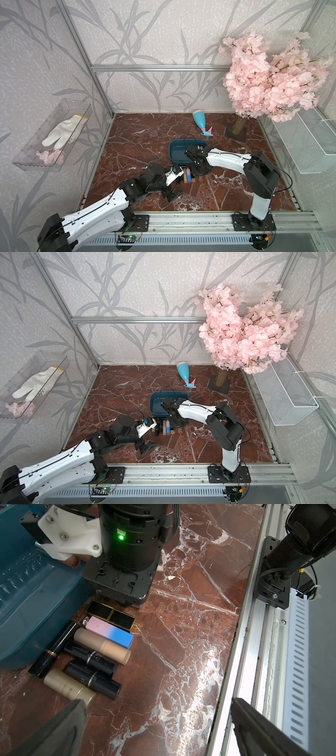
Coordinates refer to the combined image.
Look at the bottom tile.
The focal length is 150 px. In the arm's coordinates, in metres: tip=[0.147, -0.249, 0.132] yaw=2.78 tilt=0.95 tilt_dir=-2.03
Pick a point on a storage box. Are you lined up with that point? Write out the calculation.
Storage box: at (2, 592)
Going straight down, the gripper lands at: (144, 704)
Gap right in the image ≈ -0.232 m
Gap up in the image ≈ 0.147 m
Image right, in the arm's axes = (cos(yaw), sin(yaw)) = (cos(2.78), sin(2.78)) = (-0.935, 0.354)
Image up, in the arm's axes = (-sin(yaw), cos(yaw)) = (-0.354, -0.935)
Move = gap right · image right + gap up · image up = -0.232 · (-0.935, 0.354) + 0.147 · (-0.354, -0.935) = (0.165, -0.220) m
New position = tip + move = (0.147, -0.249) + (0.165, -0.220) = (0.312, -0.469) m
Distance to move = √(0.165² + (-0.220)²) = 0.275 m
Lined up (within 0.02 m)? 0.275 ≥ 0.02, so no
